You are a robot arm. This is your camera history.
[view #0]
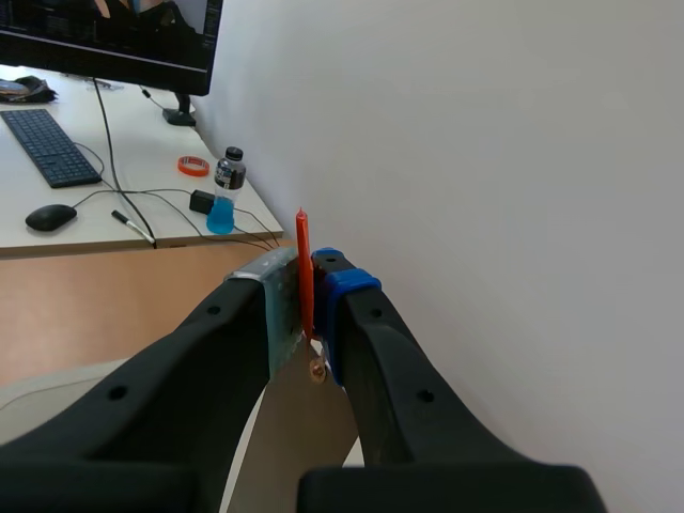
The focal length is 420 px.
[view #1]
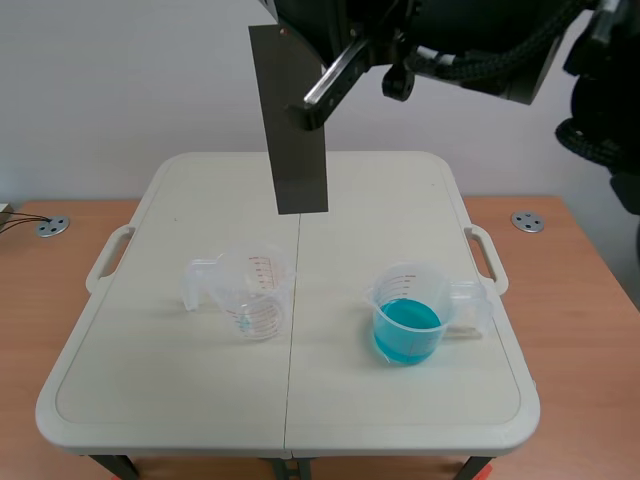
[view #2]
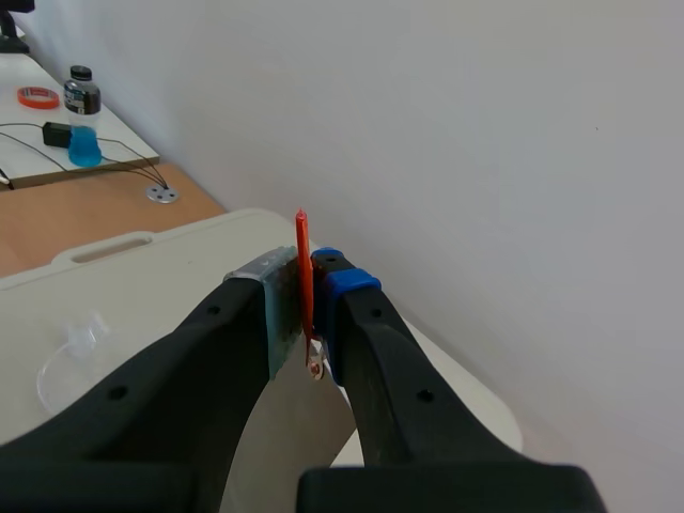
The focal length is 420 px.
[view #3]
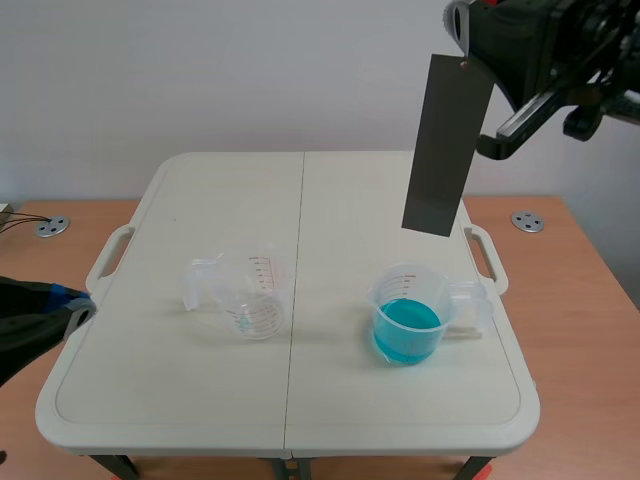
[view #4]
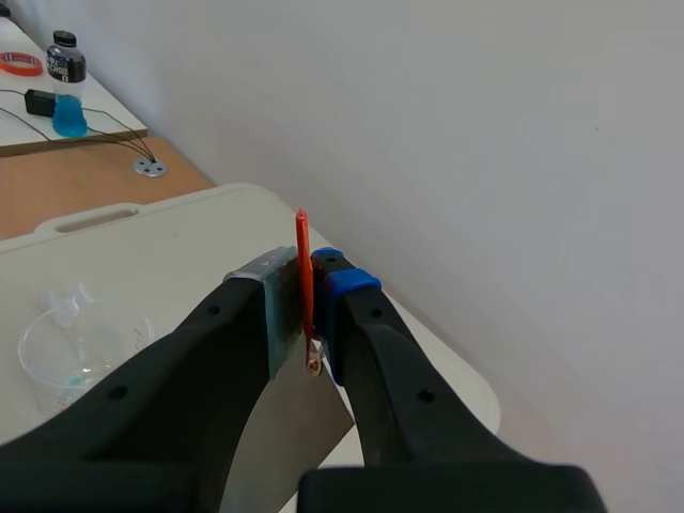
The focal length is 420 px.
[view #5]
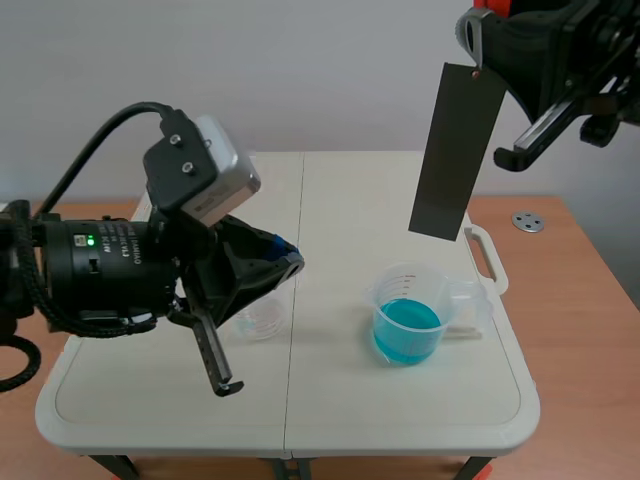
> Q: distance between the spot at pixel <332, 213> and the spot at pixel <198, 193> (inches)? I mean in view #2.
16.4 in
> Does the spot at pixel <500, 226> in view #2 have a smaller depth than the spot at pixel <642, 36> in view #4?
No
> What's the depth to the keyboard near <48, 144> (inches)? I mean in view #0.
42.7 in
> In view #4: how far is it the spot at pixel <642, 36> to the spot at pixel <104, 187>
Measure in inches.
37.5 in
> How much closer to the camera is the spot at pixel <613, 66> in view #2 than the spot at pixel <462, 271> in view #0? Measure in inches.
9.7 in
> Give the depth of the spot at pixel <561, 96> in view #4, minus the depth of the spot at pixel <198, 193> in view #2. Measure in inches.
-20.4 in
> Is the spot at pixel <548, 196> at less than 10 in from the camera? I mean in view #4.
No
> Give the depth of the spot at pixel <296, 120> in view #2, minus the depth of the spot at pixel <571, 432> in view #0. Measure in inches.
7.9 in
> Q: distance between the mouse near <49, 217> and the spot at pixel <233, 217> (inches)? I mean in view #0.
15.4 in
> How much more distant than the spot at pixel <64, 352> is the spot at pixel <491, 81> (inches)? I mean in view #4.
7.8 in
